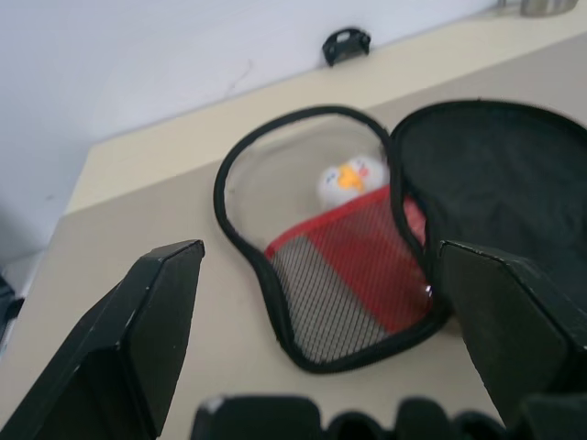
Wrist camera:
From the viewpoint of this photo, the point at (535, 15) is 22 inches away.
The point at (489, 357) lies at roughly 3 inches from the camera.
The point at (491, 198) lies at a distance from the point at (384, 46) of about 18 inches.
Out of the point at (491, 198) and the point at (354, 38), the one further from the camera is the point at (354, 38).
The point at (520, 315) lies at roughly 3 inches from the camera.
